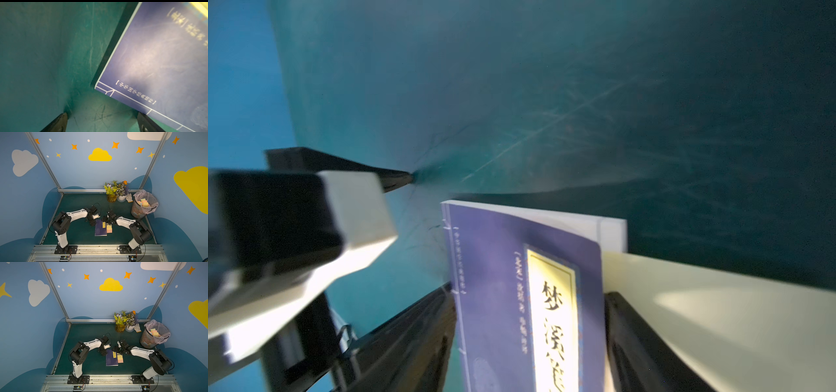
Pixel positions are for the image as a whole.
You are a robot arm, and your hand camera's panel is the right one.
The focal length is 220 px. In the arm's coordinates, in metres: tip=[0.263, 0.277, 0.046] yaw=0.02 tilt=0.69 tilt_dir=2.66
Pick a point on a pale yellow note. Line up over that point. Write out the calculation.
Pale yellow note: pixel (718, 322)
Going straight down, the gripper lands at: (549, 289)
Gap right in the picture ≈ 0.067 m
Gap up in the picture ≈ 0.007 m (measured in the arm's xy plane; from this camera angle, the point appears below the landing spot)
Picture right, in the arm's axes = (cos(yaw), sin(yaw)) = (cos(0.02), sin(0.02)) = (1.000, 0.020)
Picture up, in the arm's axes = (-sin(yaw), cos(yaw)) = (-0.020, 1.000)
Move = gap right * picture right + gap up * picture up = 0.067 * (1.000, 0.020) + 0.007 * (-0.020, 1.000) = (0.067, 0.008) m
Target = tip + move = (0.263, 0.277) + (0.067, 0.008) = (0.330, 0.285) m
Distance to move = sqrt(0.067^2 + 0.008^2) = 0.067 m
Lined up to begin with (within 0.02 m)? 0.067 >= 0.02, so no
